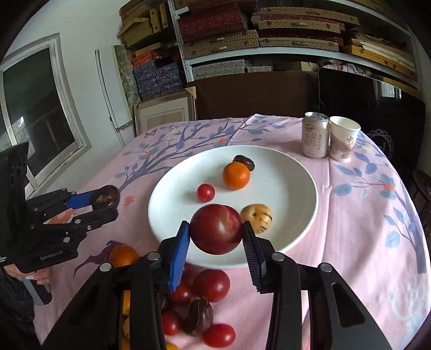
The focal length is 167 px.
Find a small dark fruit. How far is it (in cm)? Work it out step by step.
Location: (244, 162)
Opposite edges: (235, 156), (254, 167)
Apparent size = √((254 - 235)² + (167 - 156)²) = 22 px
True size ≈ 4.0 cm
Depth = focal length × true size / apparent size = 167 × 4.0 / 22 = 30.4 cm
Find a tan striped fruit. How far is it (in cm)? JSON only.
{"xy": [257, 214], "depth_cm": 18.8}
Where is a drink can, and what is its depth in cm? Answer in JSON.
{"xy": [315, 139], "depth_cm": 28.4}
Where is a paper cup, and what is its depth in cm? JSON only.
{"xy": [343, 141], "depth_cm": 25.0}
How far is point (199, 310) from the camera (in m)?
0.116
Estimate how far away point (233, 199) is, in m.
0.260
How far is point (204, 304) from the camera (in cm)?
12.5
